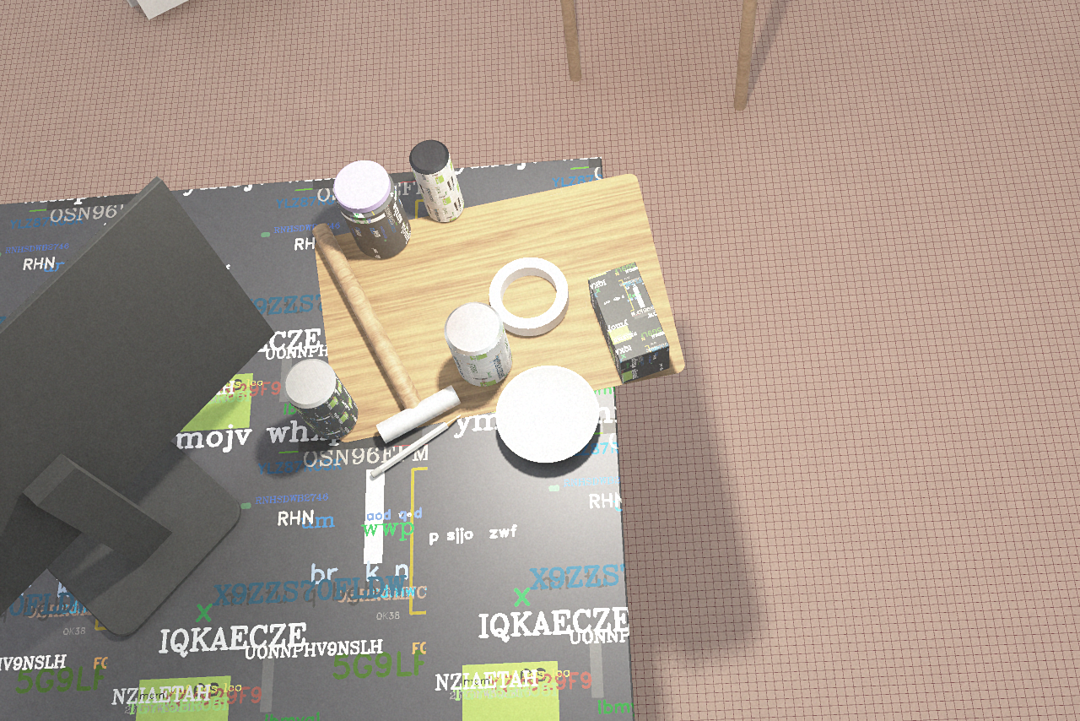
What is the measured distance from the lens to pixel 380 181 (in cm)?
152.5

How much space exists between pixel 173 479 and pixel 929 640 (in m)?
1.373

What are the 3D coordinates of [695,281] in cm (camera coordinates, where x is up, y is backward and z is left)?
(16.5, -246.0, -32.6)

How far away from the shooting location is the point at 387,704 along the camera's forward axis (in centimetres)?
140.0

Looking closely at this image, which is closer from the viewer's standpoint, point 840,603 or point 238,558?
point 238,558

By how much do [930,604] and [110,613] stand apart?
56.48 inches

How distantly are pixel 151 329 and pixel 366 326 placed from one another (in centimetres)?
36.3

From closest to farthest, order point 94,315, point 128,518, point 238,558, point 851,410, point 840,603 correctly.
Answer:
point 94,315
point 128,518
point 238,558
point 840,603
point 851,410

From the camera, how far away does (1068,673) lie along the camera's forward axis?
208.7 cm

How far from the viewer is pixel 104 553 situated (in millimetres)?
1499

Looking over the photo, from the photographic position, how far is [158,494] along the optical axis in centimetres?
152.3

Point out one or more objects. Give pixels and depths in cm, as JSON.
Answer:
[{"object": "bowl", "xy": [547, 414], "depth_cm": 151.9}]

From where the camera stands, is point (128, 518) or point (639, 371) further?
point (639, 371)

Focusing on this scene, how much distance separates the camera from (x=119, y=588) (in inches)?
58.21

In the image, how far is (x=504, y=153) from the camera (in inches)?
103.58

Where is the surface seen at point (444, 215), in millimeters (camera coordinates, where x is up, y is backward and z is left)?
(200, -1630, 133)

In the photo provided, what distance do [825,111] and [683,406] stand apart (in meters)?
0.765

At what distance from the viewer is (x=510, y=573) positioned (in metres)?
1.447
